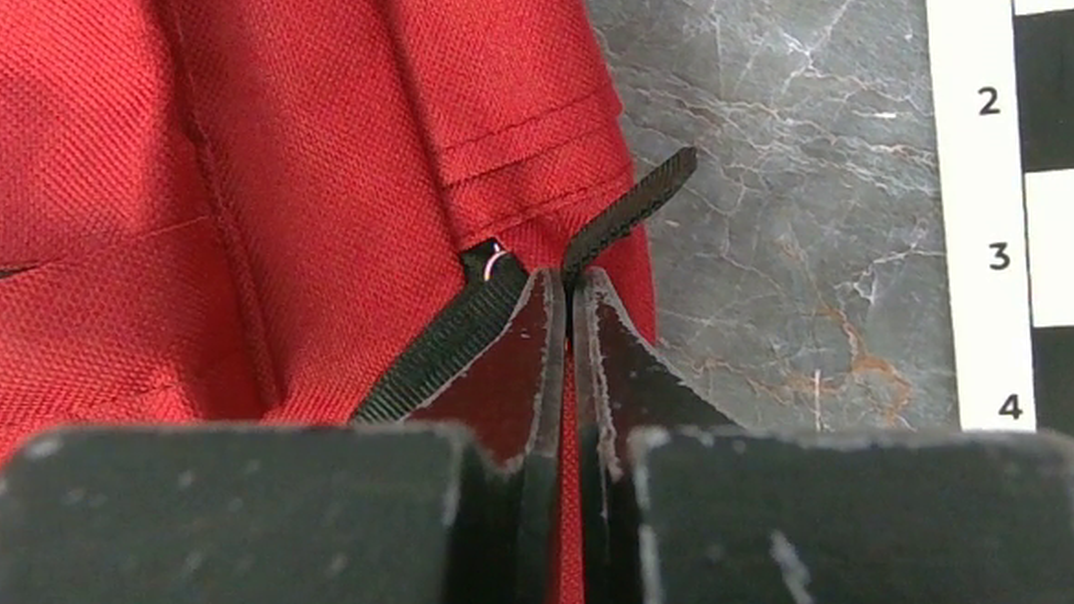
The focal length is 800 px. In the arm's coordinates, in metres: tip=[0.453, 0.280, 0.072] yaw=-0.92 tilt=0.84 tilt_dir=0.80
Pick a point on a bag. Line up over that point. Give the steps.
Bag: at (210, 85)
Going straight down, the gripper lands at: (612, 243)
Gap right in the picture ≈ -0.061 m
Gap up in the picture ≈ 0.037 m
Picture right, in the arm's axes = (cos(yaw), sin(yaw)) = (cos(-0.92), sin(-0.92)) = (0.606, -0.796)
Picture up, in the arm's axes = (-sin(yaw), cos(yaw)) = (0.796, 0.606)
Move = gap right * picture right + gap up * picture up = -0.061 * (0.606, -0.796) + 0.037 * (0.796, 0.606) = (-0.008, 0.071) m
Target = tip + move = (0.453, 0.280) + (-0.008, 0.071) = (0.445, 0.351) m
Length of the move = sqrt((-0.008)^2 + 0.071^2) = 0.071 m
Lined up before moving (within 0.02 m)? 0.071 >= 0.02, so no
